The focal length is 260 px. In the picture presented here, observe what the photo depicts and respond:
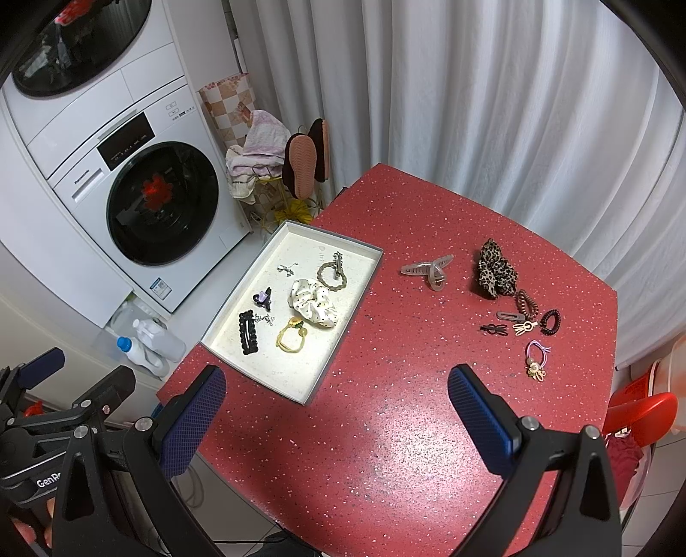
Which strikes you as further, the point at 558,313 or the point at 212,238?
the point at 212,238

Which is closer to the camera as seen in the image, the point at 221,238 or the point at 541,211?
the point at 541,211

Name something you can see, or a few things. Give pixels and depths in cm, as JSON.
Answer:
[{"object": "leopard scrunchie", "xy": [495, 270], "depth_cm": 40.8}, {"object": "red table", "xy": [386, 429], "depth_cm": 33.5}, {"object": "shallow tray", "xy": [223, 319], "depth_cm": 43.4}]

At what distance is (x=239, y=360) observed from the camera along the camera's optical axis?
1.325 ft

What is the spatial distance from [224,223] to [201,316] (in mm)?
443

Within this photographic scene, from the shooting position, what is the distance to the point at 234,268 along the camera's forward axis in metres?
1.22

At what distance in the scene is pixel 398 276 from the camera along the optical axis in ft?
1.52

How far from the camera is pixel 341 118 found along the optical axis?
0.79 meters

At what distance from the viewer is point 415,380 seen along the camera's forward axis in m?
0.37

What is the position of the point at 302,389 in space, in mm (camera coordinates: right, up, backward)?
(-51, -144, -373)

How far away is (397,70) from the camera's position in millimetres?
522

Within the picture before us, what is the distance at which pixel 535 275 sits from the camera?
43.4cm

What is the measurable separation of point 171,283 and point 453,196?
1.12m

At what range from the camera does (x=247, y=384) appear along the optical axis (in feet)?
1.26

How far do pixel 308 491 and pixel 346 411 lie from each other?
5.37 inches

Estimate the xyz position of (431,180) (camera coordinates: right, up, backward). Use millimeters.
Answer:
(349, 413, -863)

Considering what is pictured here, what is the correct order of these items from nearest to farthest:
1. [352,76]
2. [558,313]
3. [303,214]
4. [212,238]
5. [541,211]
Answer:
[558,313] < [541,211] < [352,76] < [212,238] < [303,214]

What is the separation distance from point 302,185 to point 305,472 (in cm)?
79.6
